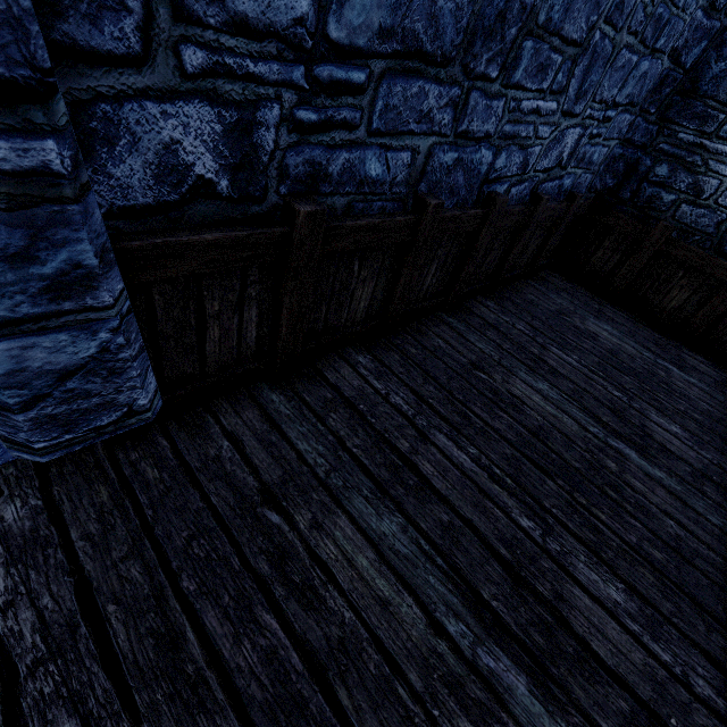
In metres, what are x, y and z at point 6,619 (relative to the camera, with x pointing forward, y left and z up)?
(1.24, 1.22, -0.87)

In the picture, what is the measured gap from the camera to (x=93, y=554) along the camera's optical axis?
1.44 meters

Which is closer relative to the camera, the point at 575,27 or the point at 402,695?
the point at 402,695

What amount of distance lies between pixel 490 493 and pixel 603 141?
161 inches

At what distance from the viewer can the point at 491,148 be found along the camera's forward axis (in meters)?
2.58

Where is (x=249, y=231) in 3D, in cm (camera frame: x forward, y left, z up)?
(158, 50, 58)

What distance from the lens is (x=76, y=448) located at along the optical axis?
4.88 feet

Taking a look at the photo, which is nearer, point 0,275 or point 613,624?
point 0,275

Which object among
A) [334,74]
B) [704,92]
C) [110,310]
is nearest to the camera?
[110,310]

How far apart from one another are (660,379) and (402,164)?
3.57 metres

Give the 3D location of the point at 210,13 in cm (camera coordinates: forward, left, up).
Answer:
(111, 47, 107)

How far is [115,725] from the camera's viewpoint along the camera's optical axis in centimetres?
113

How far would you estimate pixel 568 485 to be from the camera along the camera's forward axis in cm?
236

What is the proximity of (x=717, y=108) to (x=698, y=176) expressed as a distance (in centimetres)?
69

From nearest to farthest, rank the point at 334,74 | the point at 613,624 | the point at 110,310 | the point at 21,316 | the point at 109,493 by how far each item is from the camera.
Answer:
the point at 21,316 < the point at 110,310 < the point at 334,74 < the point at 109,493 < the point at 613,624

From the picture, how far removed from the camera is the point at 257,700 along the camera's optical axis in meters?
1.26

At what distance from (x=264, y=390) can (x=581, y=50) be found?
127 inches

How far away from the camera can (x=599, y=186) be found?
185 inches

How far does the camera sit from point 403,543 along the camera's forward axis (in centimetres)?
180

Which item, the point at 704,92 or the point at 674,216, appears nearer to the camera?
the point at 704,92

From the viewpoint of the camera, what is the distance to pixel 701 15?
3.58 metres

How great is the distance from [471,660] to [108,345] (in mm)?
1896

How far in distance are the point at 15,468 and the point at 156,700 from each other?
1.13m
